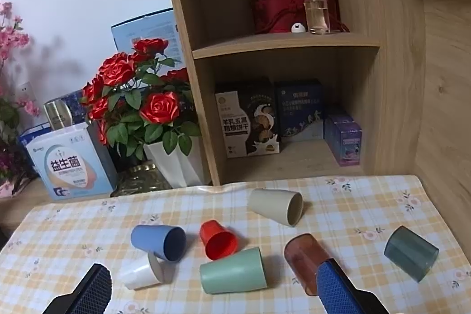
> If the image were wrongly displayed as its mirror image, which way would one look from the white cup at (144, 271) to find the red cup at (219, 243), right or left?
left
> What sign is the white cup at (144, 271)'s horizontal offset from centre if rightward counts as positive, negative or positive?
negative
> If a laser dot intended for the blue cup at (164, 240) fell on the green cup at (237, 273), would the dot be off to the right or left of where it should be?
right
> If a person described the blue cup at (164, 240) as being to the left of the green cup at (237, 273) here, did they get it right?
yes
